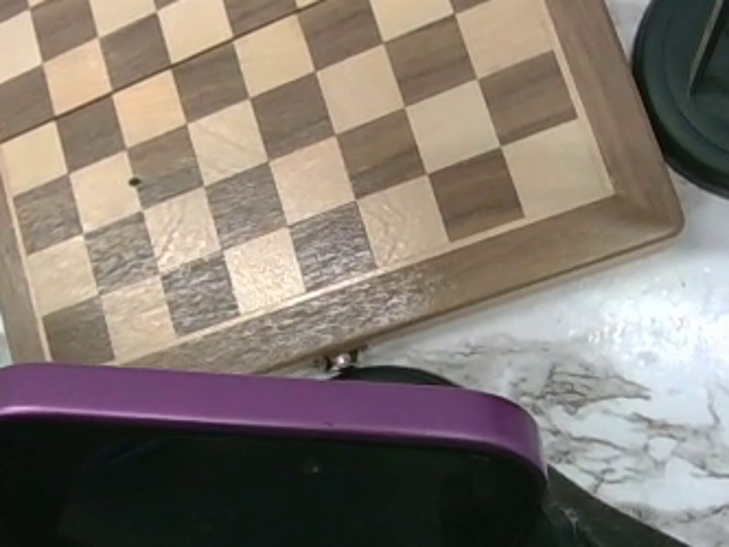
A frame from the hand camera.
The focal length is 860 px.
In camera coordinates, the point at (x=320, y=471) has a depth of 4 in.
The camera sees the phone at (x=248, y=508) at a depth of 4 in.
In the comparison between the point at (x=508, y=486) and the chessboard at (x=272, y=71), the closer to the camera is the point at (x=508, y=486).
